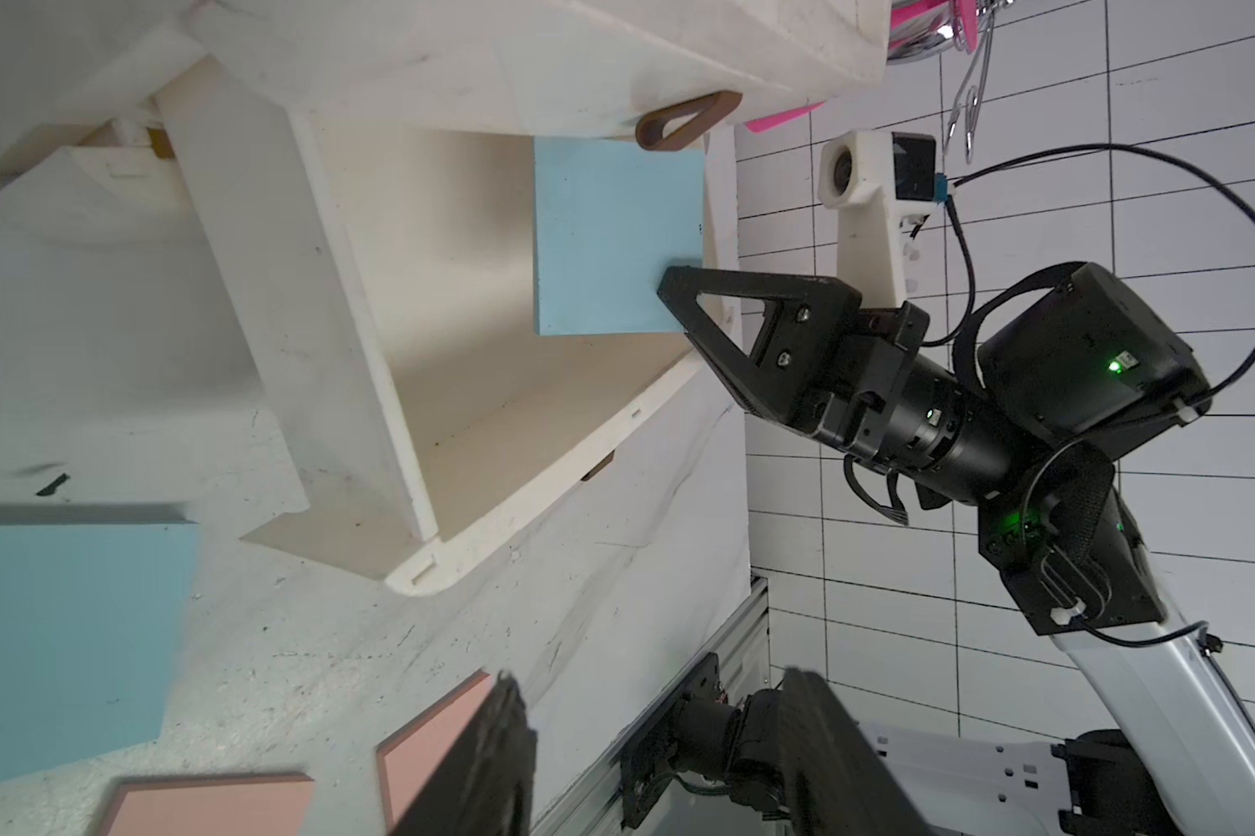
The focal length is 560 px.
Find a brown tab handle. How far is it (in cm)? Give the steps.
Location: (719, 103)
Edge pixels: (636, 140), (734, 109)
Size in pixels = sqrt((734 - 636)^2 + (140 - 109)^2) = 103 px
True size ≈ 3.6 cm
Depth = focal length * true size / size in pixels = 560 * 3.6 / 103 = 19.6 cm
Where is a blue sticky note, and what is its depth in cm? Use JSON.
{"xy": [12, 660], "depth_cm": 18.7}
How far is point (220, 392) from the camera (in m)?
0.245
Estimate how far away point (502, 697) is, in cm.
8.3
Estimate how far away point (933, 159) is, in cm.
23.1
